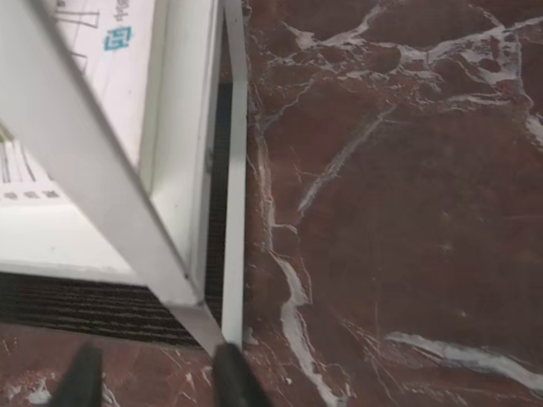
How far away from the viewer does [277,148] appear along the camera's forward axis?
31.7 cm

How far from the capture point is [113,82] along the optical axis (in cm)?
11.0

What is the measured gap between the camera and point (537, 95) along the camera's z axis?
336 millimetres

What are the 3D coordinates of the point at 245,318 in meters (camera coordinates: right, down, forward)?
(-0.020, 0.069, 0.268)

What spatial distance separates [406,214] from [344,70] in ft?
0.41

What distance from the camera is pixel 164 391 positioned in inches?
9.77

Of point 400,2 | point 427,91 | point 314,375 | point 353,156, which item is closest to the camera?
point 314,375

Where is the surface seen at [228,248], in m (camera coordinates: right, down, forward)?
(-0.031, 0.028, 0.274)

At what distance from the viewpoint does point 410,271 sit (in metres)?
0.28

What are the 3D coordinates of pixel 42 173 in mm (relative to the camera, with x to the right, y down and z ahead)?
(-66, -7, 100)

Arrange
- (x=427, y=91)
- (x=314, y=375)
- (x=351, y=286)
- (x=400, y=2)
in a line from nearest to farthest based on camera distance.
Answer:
(x=314, y=375) < (x=351, y=286) < (x=427, y=91) < (x=400, y=2)

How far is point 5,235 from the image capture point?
102 millimetres

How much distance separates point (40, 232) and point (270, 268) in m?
0.19

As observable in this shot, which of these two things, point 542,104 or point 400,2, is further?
point 400,2

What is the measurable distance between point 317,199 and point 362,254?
0.144 feet

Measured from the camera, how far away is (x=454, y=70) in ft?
1.14

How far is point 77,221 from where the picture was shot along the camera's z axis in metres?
0.10

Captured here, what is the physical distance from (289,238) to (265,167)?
55 mm

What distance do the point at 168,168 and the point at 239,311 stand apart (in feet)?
0.52

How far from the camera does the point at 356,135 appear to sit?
12.70 inches

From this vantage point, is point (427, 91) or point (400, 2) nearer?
point (427, 91)

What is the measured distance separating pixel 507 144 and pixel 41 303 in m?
0.35
